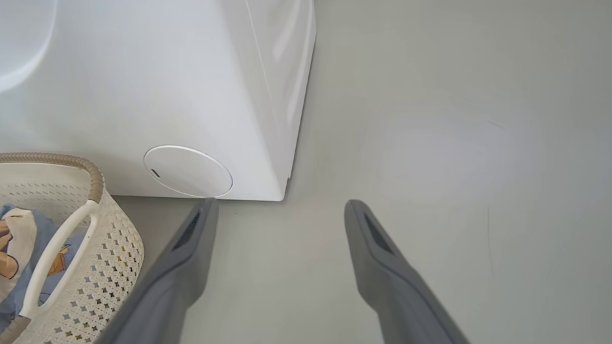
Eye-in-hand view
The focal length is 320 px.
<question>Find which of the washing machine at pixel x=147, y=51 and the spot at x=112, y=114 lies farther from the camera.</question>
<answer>the spot at x=112, y=114</answer>
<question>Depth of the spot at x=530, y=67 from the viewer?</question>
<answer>roughly 53.4cm</answer>
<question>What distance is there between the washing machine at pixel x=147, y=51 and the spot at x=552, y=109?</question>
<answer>roughly 51.9cm</answer>
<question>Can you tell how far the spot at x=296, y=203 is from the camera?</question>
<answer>roughly 42.9cm</answer>
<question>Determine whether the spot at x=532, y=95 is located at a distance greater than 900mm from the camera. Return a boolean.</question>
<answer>false</answer>
